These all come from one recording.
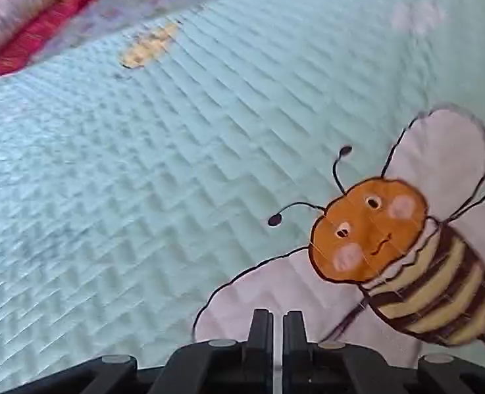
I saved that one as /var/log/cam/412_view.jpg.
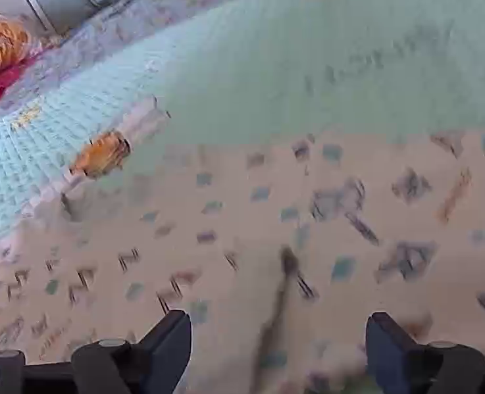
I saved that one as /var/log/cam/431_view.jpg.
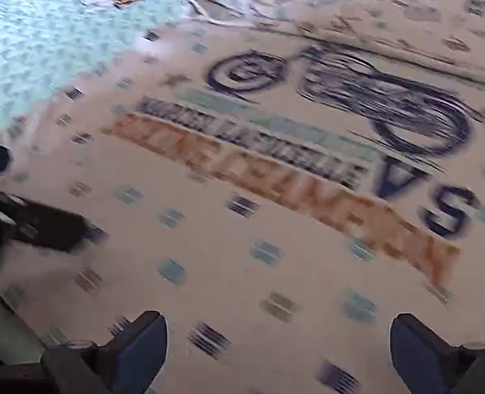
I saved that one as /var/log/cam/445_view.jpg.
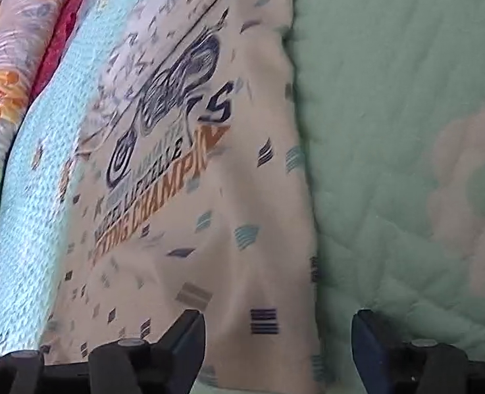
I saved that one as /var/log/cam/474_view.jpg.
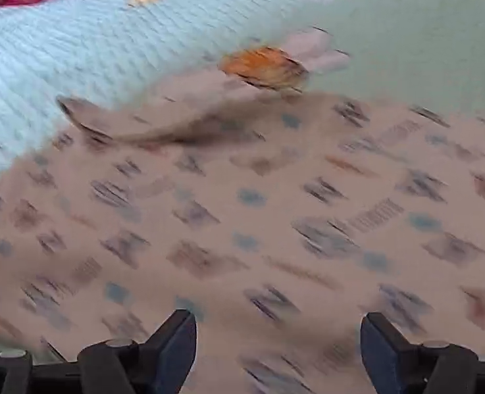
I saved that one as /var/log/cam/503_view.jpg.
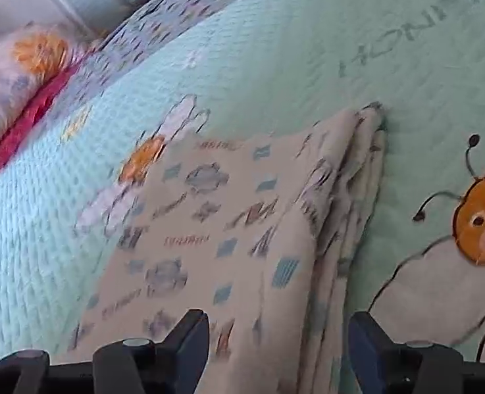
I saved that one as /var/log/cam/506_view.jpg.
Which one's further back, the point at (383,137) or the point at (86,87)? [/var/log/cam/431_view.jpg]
the point at (86,87)
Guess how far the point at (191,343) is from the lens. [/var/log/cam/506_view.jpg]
10.8 cm
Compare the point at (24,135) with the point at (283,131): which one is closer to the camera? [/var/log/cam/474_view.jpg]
the point at (283,131)
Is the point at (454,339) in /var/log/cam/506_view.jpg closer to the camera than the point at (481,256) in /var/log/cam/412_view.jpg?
yes
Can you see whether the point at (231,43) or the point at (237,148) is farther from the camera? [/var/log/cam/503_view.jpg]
the point at (231,43)
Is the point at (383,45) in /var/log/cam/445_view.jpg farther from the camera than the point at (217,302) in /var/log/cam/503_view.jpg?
yes
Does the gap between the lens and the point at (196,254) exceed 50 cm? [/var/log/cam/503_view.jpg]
no
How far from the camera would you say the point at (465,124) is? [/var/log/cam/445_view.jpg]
26.6 cm
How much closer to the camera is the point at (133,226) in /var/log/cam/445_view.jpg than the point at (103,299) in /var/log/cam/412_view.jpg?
5.2 cm
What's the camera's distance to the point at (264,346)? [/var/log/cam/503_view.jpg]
19.1 cm
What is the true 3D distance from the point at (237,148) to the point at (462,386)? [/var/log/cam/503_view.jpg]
25.8 cm
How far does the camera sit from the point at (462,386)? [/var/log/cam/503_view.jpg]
7.3 cm
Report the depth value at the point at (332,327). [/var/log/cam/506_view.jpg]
16.3 cm
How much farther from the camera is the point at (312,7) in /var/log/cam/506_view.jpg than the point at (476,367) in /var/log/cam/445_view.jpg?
42.7 cm
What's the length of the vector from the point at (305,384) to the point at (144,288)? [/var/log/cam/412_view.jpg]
20.6 cm
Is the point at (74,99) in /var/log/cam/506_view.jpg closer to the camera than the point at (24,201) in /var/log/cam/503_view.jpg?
no
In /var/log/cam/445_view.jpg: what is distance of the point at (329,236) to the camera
21.7 cm
